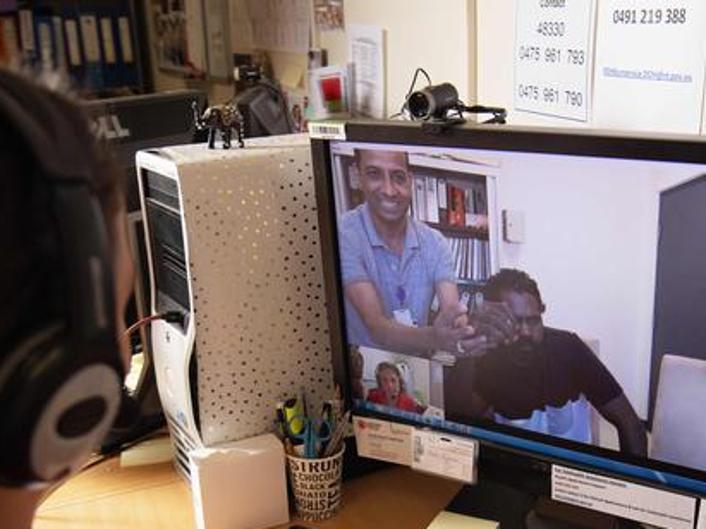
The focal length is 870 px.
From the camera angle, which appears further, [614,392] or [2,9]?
[2,9]

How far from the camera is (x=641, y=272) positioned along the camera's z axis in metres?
0.81

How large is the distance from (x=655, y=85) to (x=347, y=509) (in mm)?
679

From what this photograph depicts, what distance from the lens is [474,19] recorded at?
1482 mm

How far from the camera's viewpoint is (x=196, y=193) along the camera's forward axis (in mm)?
1021

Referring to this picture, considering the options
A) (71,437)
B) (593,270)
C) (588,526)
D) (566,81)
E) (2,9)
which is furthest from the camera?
(2,9)

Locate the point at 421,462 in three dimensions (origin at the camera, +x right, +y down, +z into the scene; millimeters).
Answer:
(82, 236, 1025)

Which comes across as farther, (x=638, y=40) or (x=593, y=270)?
(x=638, y=40)

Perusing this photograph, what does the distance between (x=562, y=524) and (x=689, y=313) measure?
1.13ft

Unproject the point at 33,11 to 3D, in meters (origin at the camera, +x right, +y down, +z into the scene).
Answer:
(-1.24, -0.99, 3.45)

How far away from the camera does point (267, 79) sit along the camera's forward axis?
2.10 m

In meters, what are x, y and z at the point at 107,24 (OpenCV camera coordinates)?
(-0.98, -0.96, 3.55)

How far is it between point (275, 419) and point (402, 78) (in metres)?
0.85

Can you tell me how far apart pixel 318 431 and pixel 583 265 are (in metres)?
0.41

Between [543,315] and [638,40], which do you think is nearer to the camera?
[543,315]

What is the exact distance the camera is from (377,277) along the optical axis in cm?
100

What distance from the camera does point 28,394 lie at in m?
0.50

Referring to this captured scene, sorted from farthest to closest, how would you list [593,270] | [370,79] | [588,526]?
[370,79], [588,526], [593,270]

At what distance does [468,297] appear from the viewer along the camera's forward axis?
3.04ft

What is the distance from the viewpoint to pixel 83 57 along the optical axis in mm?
3553

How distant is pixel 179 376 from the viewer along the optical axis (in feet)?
3.61

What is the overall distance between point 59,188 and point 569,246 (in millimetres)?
515

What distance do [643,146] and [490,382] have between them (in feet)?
1.02
